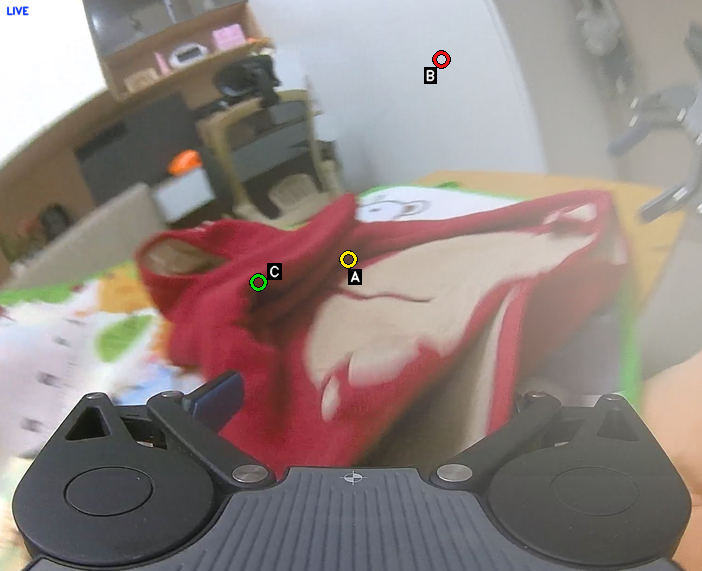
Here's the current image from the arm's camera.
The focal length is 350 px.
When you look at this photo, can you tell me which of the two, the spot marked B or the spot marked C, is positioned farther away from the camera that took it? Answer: The spot marked B
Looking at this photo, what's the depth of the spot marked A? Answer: 37.1 cm
